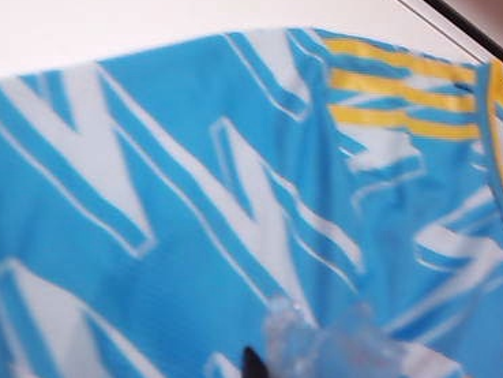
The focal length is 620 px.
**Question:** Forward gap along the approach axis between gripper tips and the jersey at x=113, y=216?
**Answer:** About 0.118 metres along the axis.

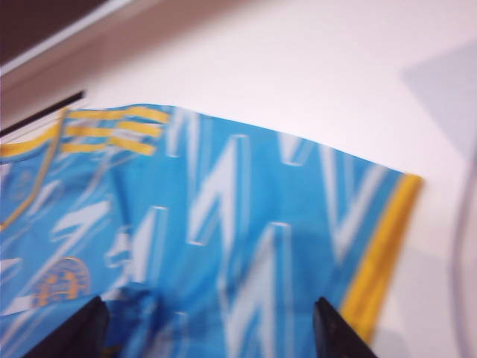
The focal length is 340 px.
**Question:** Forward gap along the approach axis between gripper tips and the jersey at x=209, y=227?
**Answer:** About 0.147 metres along the axis.

